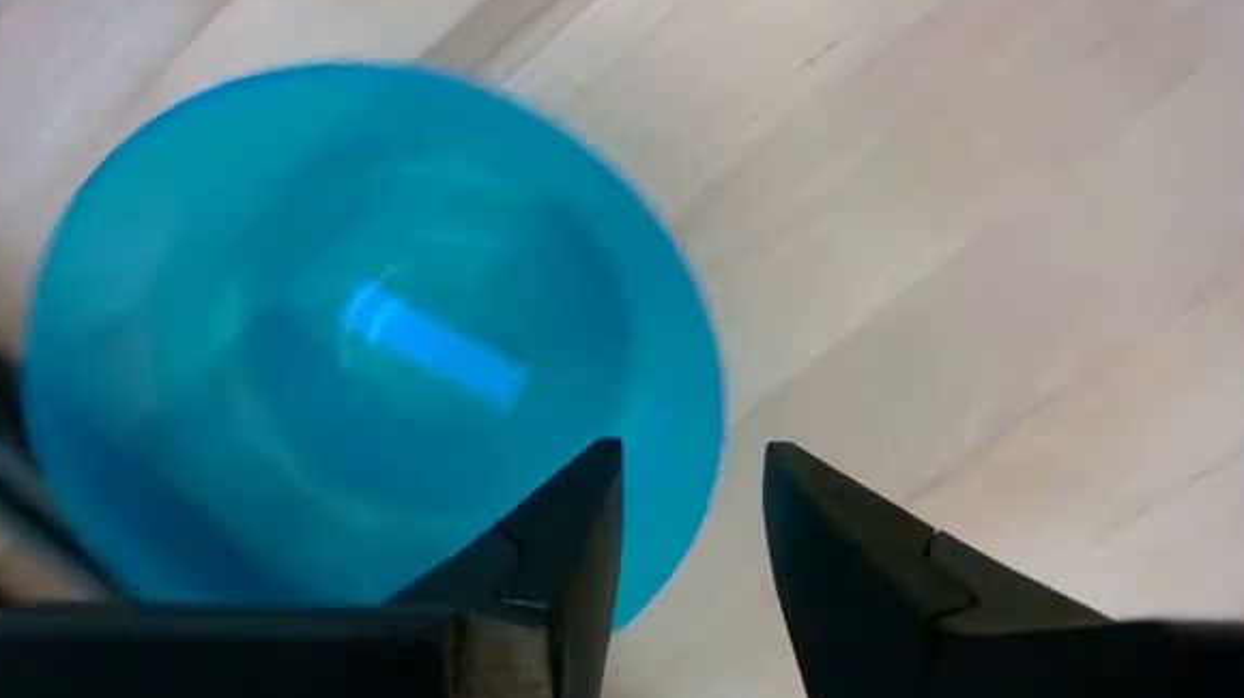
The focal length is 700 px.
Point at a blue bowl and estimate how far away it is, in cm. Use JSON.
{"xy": [370, 301], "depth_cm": 16.0}
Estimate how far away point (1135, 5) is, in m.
0.148
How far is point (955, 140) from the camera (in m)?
0.155
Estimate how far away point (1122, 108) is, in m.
0.154
